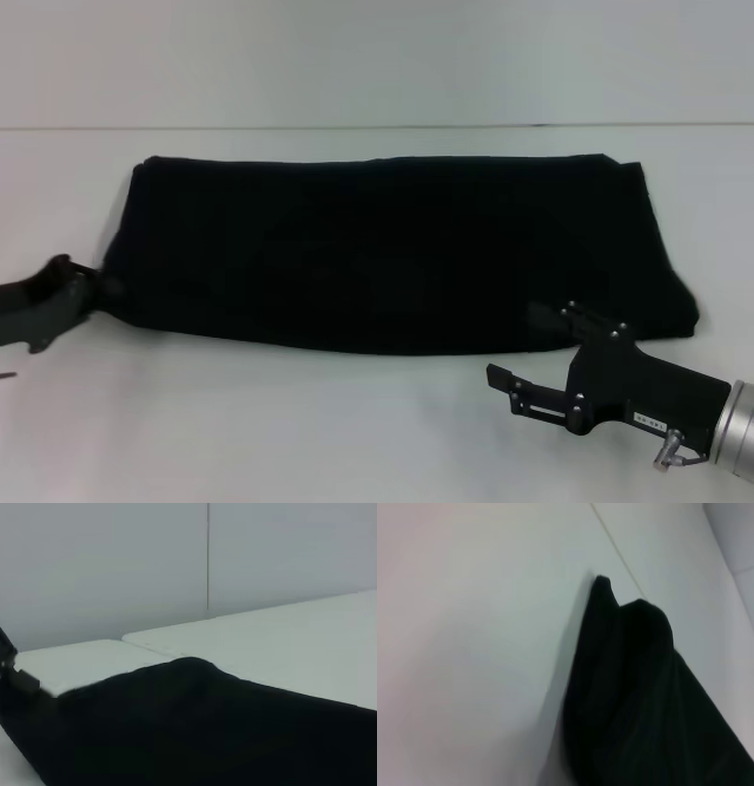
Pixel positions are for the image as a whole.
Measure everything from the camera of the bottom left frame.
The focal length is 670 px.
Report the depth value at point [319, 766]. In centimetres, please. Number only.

45.4

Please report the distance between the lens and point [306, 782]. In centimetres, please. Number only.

43.2

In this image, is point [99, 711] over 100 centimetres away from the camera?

no

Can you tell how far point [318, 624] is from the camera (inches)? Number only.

36.2

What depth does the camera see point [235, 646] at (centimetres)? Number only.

80.7

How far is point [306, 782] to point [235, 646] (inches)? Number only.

15.2

